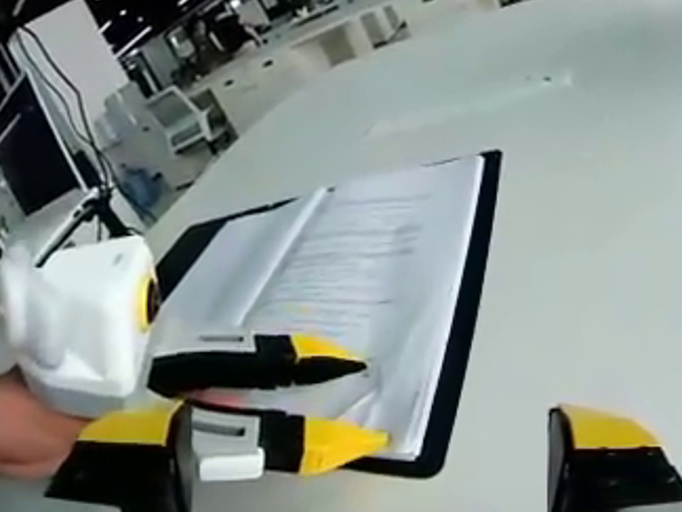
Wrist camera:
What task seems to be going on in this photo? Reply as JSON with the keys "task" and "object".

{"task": "turning or handling pages with a gripper", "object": "document with printed pages"}

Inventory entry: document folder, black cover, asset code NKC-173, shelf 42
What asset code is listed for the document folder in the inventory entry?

The asset code listed for the document folder is NKC-173.

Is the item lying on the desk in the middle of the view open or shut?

Lying open

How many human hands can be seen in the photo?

One human hand is partly visible, at the left edge.

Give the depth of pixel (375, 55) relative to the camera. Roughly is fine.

about 106 centimetres

